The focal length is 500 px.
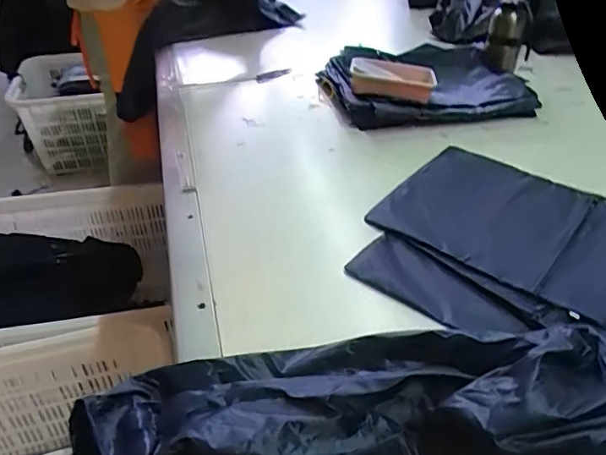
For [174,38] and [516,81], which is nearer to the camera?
[516,81]

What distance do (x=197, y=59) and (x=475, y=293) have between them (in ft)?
3.325

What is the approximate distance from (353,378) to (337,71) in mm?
811

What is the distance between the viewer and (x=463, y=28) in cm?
142.1

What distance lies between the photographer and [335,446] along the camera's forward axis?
44.6 centimetres

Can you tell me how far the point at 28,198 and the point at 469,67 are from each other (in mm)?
1266

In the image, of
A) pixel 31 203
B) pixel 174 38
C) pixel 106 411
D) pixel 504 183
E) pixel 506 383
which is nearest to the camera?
pixel 506 383

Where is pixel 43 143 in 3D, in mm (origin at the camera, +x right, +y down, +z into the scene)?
(-1046, -339, 2023)

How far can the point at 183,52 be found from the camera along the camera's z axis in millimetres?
1276

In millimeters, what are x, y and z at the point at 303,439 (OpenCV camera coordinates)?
(1, 187, 443)

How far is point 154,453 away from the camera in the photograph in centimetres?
43.2

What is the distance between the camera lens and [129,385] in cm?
50.0

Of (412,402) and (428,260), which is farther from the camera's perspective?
(428,260)

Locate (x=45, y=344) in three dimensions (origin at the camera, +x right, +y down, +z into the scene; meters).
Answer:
(-0.562, 0.255, 1.094)

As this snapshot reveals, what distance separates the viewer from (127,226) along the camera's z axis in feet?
5.239

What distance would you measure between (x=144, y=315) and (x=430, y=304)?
2.466 feet

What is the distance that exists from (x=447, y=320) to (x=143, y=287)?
1268mm

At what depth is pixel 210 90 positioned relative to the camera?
3.846 ft

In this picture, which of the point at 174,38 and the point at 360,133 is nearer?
the point at 360,133

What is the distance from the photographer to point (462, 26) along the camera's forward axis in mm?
1420

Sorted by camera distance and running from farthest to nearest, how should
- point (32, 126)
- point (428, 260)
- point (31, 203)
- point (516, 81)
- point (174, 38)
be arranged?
point (32, 126) → point (31, 203) → point (174, 38) → point (516, 81) → point (428, 260)

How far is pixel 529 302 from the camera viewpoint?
0.608 metres

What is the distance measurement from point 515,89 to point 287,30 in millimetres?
782
